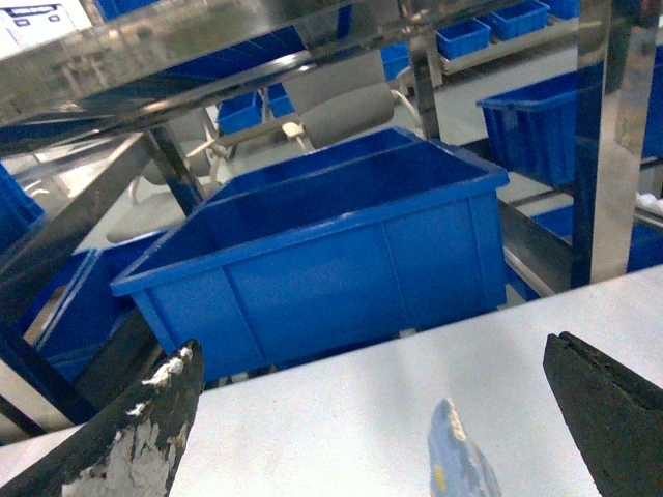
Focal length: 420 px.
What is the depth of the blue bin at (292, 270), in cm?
48.9
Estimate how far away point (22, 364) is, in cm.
44.3
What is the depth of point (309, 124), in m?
1.712
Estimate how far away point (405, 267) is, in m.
0.483
